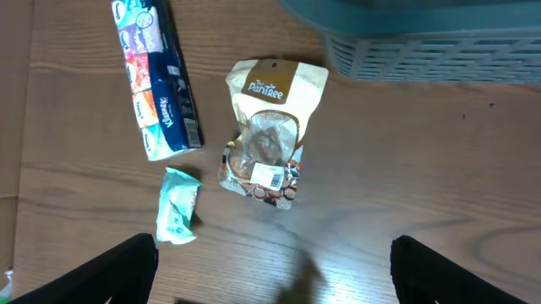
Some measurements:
1. Suppose a toss meant for the small teal packet at (181, 185) hit the beige PanTree pouch instead. Did it go wide to the left or right of the target, as seen by the camera?
(A) left (B) right
B
2. From the camera's view, which way, left or right, would the small teal packet at (181, 185) need to slide to meet the gripper?
(A) right (B) left
A
3. If the photo is cropped starting at the upper edge, would the small teal packet at (181, 185) be removed before the beige PanTree pouch?
(A) no (B) yes
A
